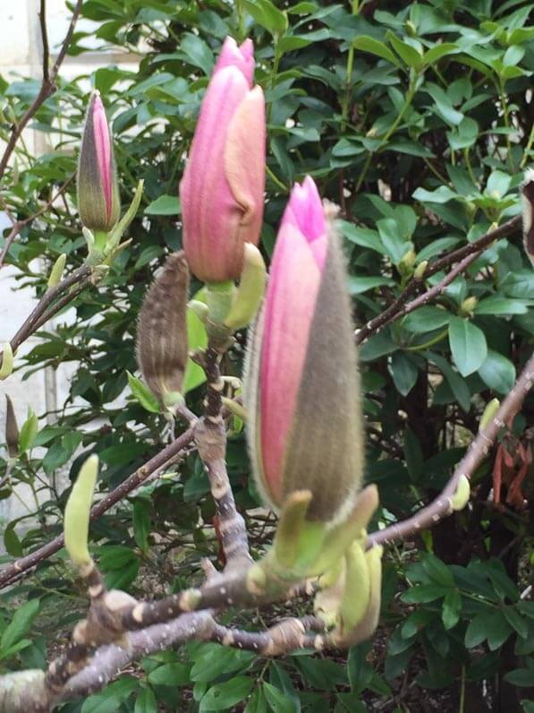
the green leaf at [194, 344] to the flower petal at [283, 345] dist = 12.2cm.
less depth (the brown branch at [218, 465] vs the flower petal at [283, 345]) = The flower petal.
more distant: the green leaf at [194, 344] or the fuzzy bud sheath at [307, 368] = The green leaf.
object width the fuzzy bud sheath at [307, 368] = 2.3cm.
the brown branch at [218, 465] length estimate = 6.0cm.
